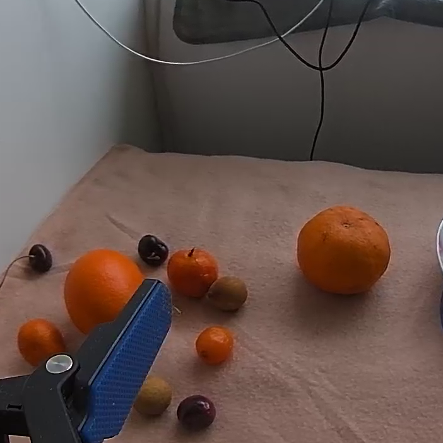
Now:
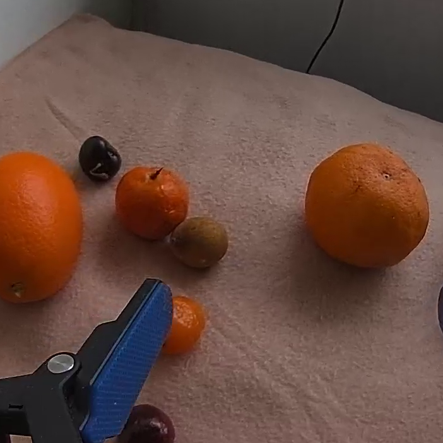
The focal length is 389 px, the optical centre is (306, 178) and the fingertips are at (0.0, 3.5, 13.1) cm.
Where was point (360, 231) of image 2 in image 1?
[331, 268]
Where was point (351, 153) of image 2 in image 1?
[322, 215]
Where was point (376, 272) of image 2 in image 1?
[359, 296]
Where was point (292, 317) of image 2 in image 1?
[297, 333]
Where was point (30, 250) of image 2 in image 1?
[115, 304]
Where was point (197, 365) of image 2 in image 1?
[231, 369]
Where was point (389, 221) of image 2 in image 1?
[351, 256]
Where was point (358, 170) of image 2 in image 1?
[325, 225]
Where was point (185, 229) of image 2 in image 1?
[216, 285]
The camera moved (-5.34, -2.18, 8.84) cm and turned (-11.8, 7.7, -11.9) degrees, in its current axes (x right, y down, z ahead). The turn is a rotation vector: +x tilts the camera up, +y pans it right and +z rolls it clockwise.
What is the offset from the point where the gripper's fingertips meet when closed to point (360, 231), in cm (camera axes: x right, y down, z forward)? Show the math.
In image 1: (331, 268)
Lens distortion: small
With the camera's turn undone = (331, 268) rotated by (11.8, -7.7, 11.9) degrees = (268, 185)
Disparity in x = 268 - 360 = -92 px
Pixels from centre = 268 - 306 = -38 px
Depth = (focal length · move right - pixels from centre · move ahead) / disparity = (389 · (-5.34) - (-38) · 8.84) / (-92) = (-2077.26 - (-335.92)) / (-92) = -1741.34 / (-92) = 18.9 cm
Right of the camera = (x - centre x) · depth / focal length = (360 - 306) · 18.9 / 389 = 2.6 cm
Down from the camera = (y - centre y) · depth / focal length = (231 - 178) · 18.9 / 389 = 2.6 cm
Offset = (right, down, depth) - fingertips = (2.6, 2.6, 18.9) - (0.0, 3.5, 13.1) = (2.6, -0.9, 5.8) cm
Would closing now pinch that exact spot? no
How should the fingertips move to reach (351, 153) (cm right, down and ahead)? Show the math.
In image 1: (322, 215)
Lens distortion: small
With the camera's turn undone = (322, 215) rotated by (11.8, -7.7, 11.9) degrees = (270, 132)
Disparity in x = 270 - 351 = -81 px
Pixels from centre = 270 - 306 = -36 px
Depth = (focal length · move right - pixels from centre · move ahead) / disparity = (389 · (-5.34) - (-36) · 8.84) / (-81) = (-2077.26 - (-318.24)) / (-81) = -1759.02 / (-81) = 21.7 cm
Right of the camera = (x - centre x) · depth / focal length = (351 - 306) · 21.7 / 389 = 2.5 cm
Down from the camera = (y - centre y) · depth / focal length = (153 - 178) · 21.7 / 389 = -1.4 cm
Offset = (right, down, depth) - fingertips = (2.5, -1.4, 21.7) - (0.0, 3.5, 13.1) = (2.5, -4.9, 8.6) cm
Would closing now pinch that exact spot? no
